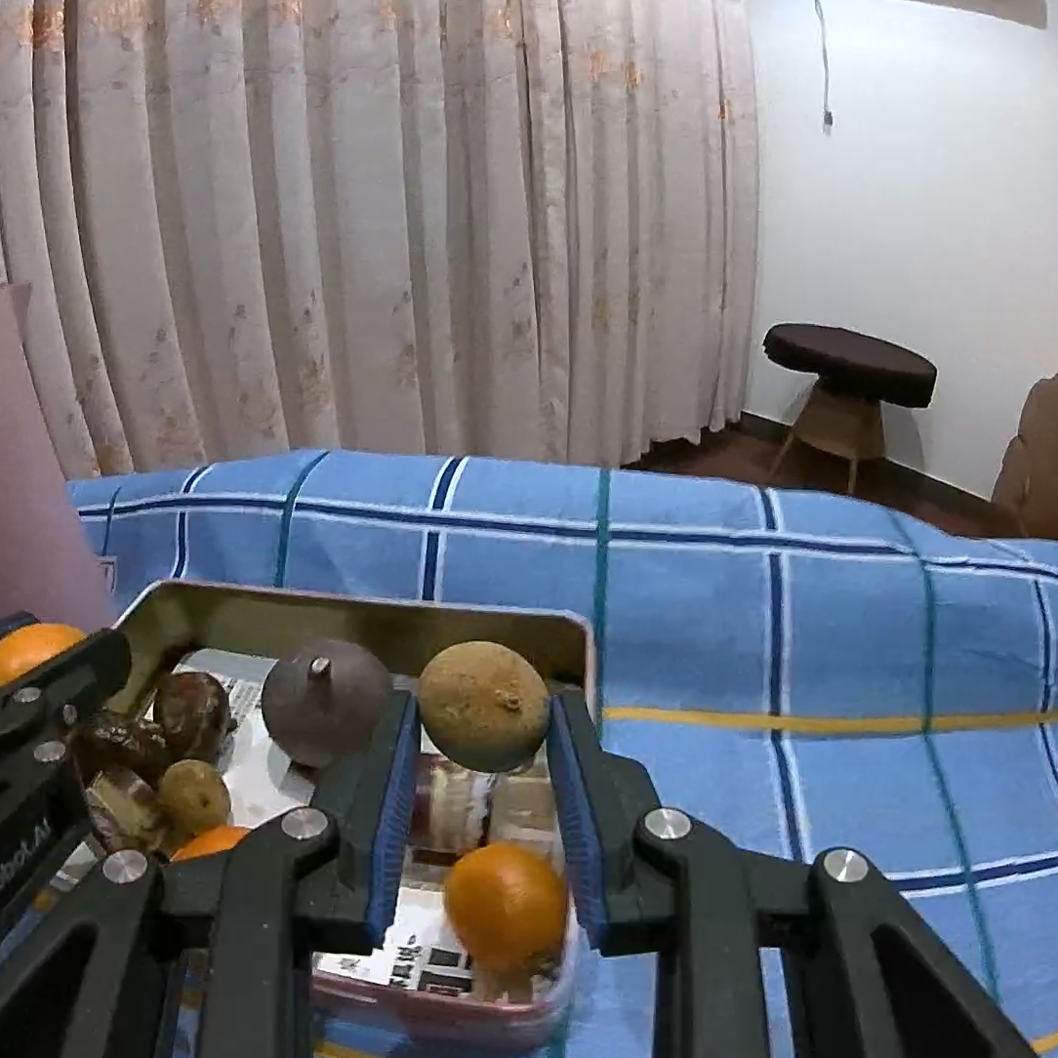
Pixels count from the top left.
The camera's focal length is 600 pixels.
Q: Going from the small brown kiwi-like fruit located at [479, 694] to the stool located at [859, 368], what are the camera-frame left/right, up/down and forward/back distances?
1: right: 44.7 in, then up: 22.8 in, then forward: 53.2 in
2: right: 44.7 in, then down: 22.8 in, then forward: 53.2 in
3: left: 44.7 in, then up: 22.8 in, then forward: 53.2 in
4: left: 44.7 in, then down: 22.8 in, then forward: 53.2 in
A: 1
Q: In the robot's view, is the small brown kiwi-like fruit located at [479, 694] wider than 2 in?
1: Yes
2: No
A: 2
